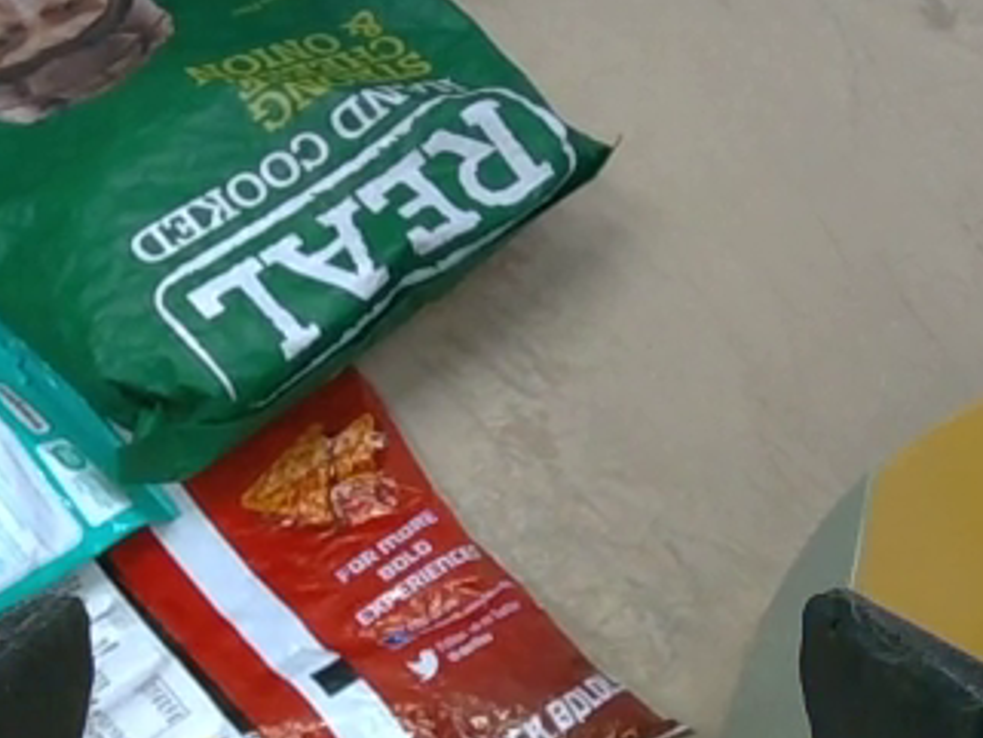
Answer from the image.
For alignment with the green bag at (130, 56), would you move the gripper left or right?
left

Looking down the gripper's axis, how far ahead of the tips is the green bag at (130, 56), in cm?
approx. 27.1 cm

